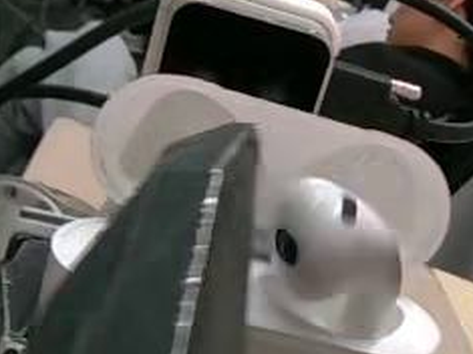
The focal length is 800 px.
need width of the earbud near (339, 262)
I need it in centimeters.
I'd estimate 2.0 cm.

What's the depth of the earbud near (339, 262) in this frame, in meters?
Around 0.117 m.

